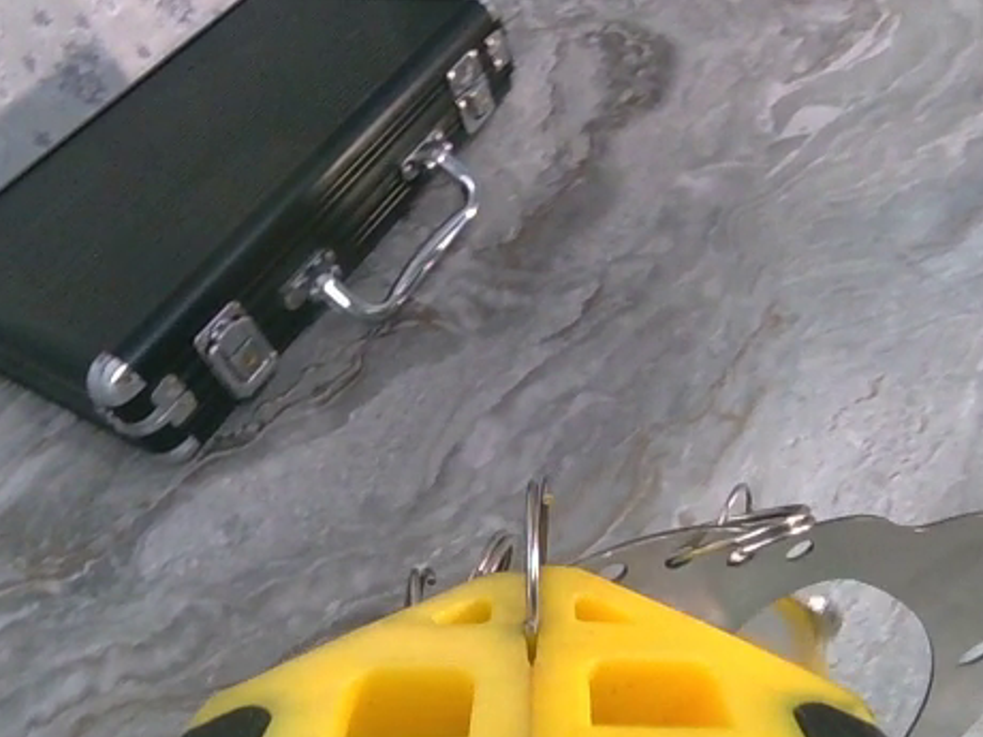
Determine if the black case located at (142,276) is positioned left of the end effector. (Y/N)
Y
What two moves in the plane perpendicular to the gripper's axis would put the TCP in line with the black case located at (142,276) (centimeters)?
left by 16.7cm, then down by 7.4cm
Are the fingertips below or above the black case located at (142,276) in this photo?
below
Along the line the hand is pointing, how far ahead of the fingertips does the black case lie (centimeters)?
26.4cm
